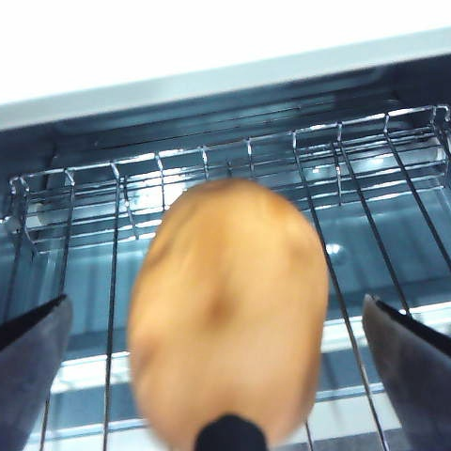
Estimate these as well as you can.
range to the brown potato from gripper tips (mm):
24
